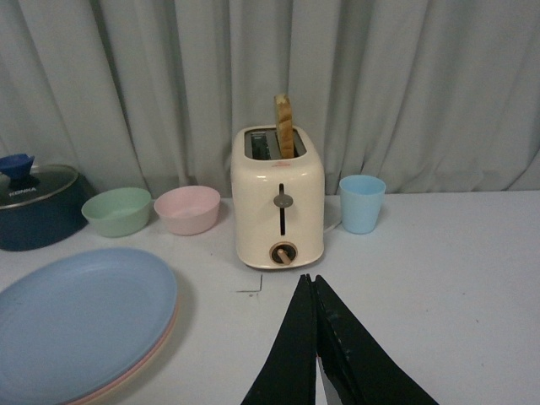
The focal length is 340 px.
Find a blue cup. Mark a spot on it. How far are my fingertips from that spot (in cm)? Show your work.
Where the fingertips would meet: pixel (296, 282), depth ~ 10.0 cm
Blue cup: pixel (363, 221), depth ~ 56.9 cm
Forward = object depth - fingertip depth = 56.9 - 10.0 = 46.9 cm
Right of the fingertips ~ 14.9 cm
Down from the fingertips ~ 0.3 cm
Straight-line distance = sqrt(forward**2 + right**2 + down**2) = sqrt(46.9**2 + 14.9**2 + 0.3**2) = 49.2 cm
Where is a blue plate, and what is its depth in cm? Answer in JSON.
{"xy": [87, 315], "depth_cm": 42.8}
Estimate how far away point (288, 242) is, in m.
0.465
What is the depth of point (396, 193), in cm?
71.0
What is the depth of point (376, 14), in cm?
49.9
